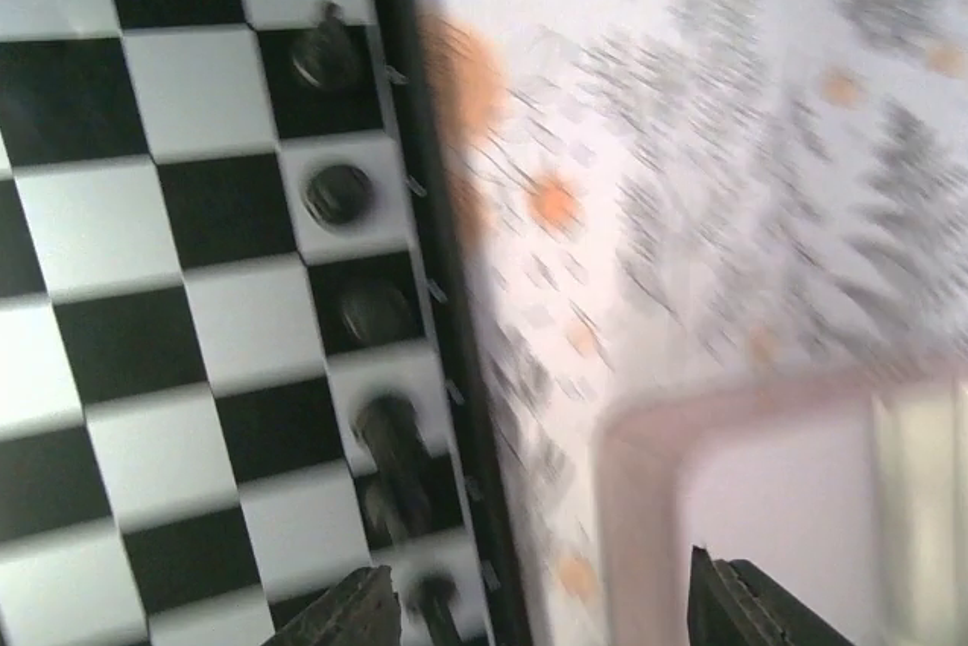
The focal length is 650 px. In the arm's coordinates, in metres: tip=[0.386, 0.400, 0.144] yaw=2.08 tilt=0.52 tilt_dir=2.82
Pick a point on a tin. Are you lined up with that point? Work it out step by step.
Tin: pixel (962, 499)
Going straight down, the gripper lands at: (417, 443)
Offset right in the picture: about 0.252 m
Offset up in the picture: about -0.050 m
Picture right, in the arm's axes = (cos(yaw), sin(yaw)) = (cos(2.08), sin(2.08)) = (-0.487, 0.873)
Picture up, in the arm's axes = (-sin(yaw), cos(yaw)) = (-0.873, -0.487)
Move = offset right * picture right + offset up * picture up = 0.252 * (-0.487, 0.873) + (-0.050) * (-0.873, -0.487) = (-0.079, 0.244) m
Goal = tip + move = (0.386, 0.400) + (-0.079, 0.244) = (0.307, 0.644) m
Length of the move = sqrt((-0.079)^2 + 0.244^2) = 0.256 m
Lined up (within 0.02 m)? 0.256 >= 0.02, so no
